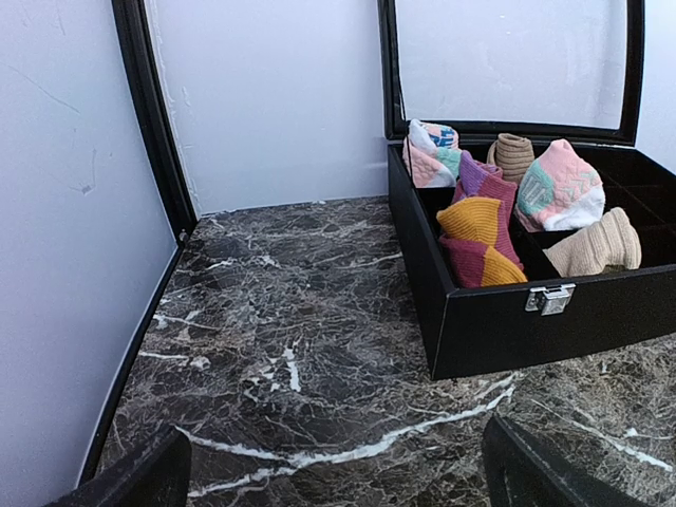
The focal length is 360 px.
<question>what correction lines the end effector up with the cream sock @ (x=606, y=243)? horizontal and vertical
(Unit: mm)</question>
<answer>Move the gripper 178 millimeters right and 17 millimeters up.</answer>
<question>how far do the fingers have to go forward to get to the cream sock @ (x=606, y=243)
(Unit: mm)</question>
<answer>The cream sock @ (x=606, y=243) is 114 millimeters ahead.</answer>
